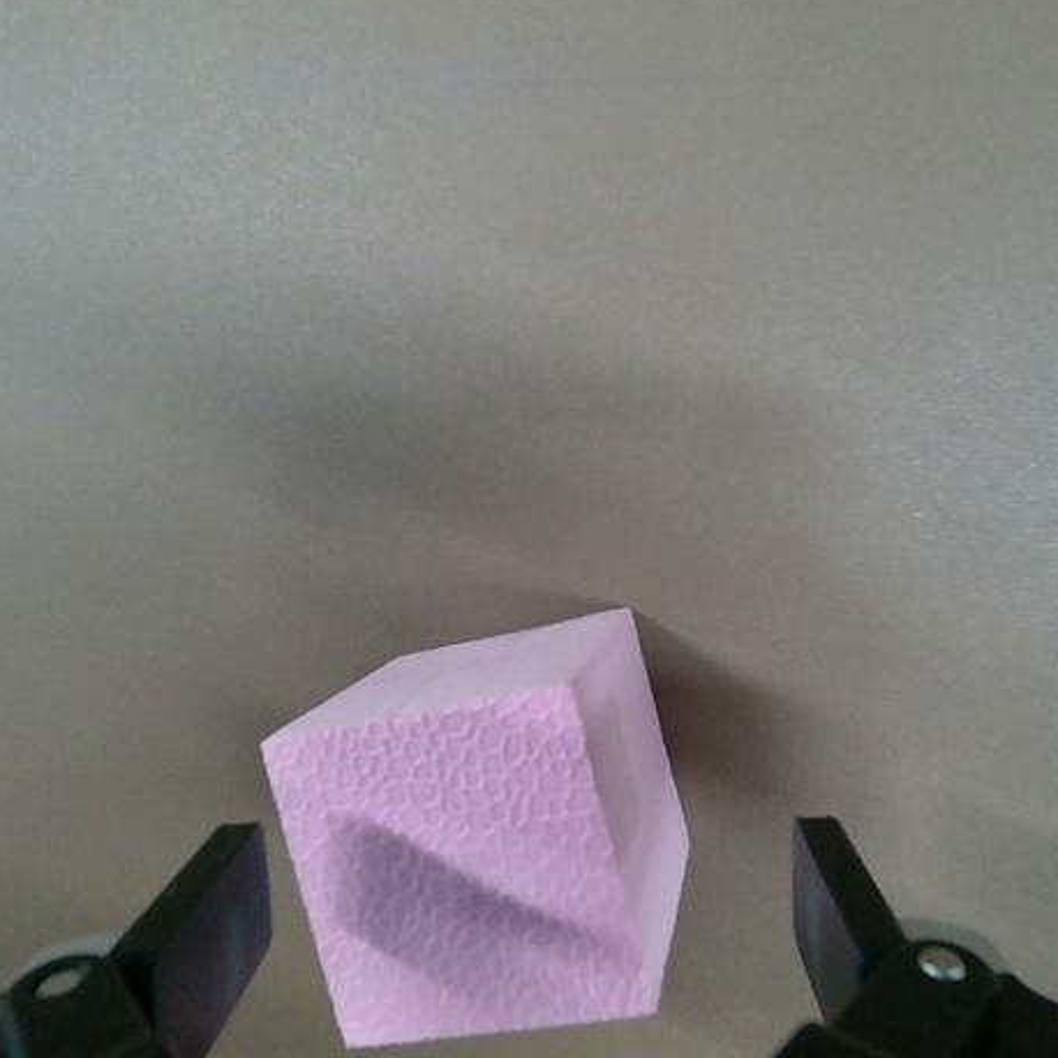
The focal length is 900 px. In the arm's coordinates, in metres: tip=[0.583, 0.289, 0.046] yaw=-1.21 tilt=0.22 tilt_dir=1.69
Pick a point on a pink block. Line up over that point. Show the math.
Pink block: pixel (483, 876)
Going straight down, the gripper lands at: (533, 832)
Offset right in the image ≈ -0.007 m
Offset up in the image ≈ -0.004 m
Image right, in the arm's axes = (cos(yaw), sin(yaw)) = (cos(-1.21), sin(-1.21)) = (0.353, -0.936)
Image up, in the arm's axes = (-sin(yaw), cos(yaw)) = (0.936, 0.353)
Move = offset right × image right + offset up × image up = -0.007 × (0.353, -0.936) + (-0.004) × (0.936, 0.353) = (-0.006, 0.005) m
Goal = tip + move = (0.583, 0.289) + (-0.006, 0.005) = (0.577, 0.294) m
Length of the move = √((-0.006)² + 0.005²) = 0.008 m
Lined up before moving (within 0.02 m)? 0.008 < 0.02, so yes
